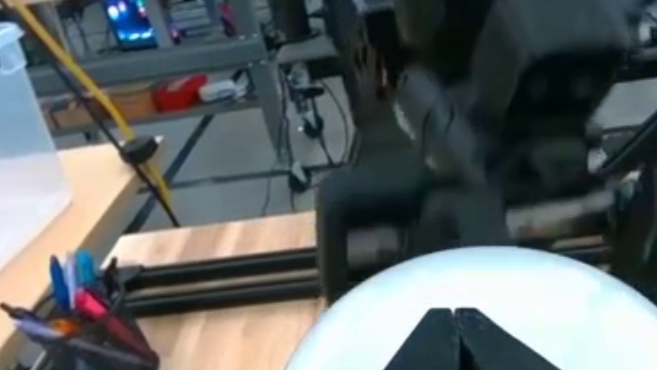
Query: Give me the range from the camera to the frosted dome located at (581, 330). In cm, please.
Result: 11
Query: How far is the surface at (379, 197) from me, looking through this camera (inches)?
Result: 9
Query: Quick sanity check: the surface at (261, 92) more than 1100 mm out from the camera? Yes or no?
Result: Yes
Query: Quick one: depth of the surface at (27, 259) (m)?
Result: 0.79
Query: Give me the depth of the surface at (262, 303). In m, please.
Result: 0.64
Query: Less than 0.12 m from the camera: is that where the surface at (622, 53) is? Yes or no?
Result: No
